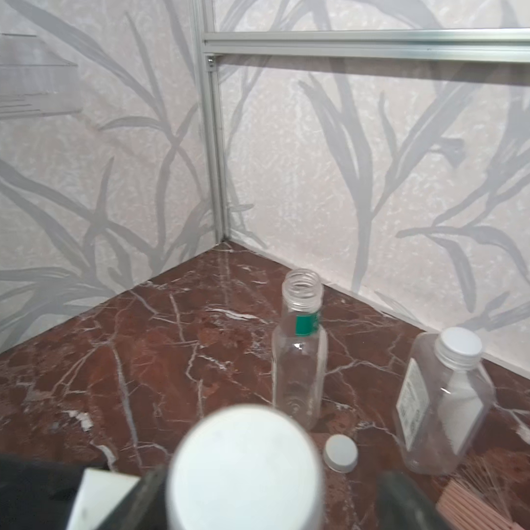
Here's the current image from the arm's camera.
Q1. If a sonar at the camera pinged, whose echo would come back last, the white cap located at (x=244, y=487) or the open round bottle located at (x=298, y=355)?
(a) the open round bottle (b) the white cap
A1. a

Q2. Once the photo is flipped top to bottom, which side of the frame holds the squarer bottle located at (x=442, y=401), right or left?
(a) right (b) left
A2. a

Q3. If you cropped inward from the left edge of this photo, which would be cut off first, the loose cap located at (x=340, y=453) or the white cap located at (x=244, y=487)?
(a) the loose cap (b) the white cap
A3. b

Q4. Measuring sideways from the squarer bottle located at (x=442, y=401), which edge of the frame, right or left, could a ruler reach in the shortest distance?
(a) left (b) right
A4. b

